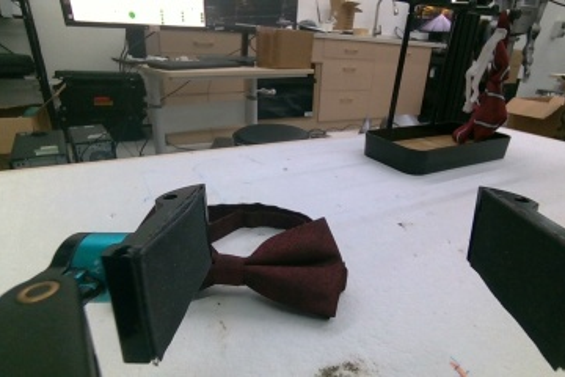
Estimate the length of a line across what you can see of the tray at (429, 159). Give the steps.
True size ≈ 19.9 cm
Opposite edges: (364, 153), (507, 143)
Size in pixels = sqrt((507 - 364)^2 + (153 - 143)^2) = 143 px
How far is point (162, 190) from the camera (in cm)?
31.6
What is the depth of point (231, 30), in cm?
180.0
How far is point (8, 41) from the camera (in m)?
2.342
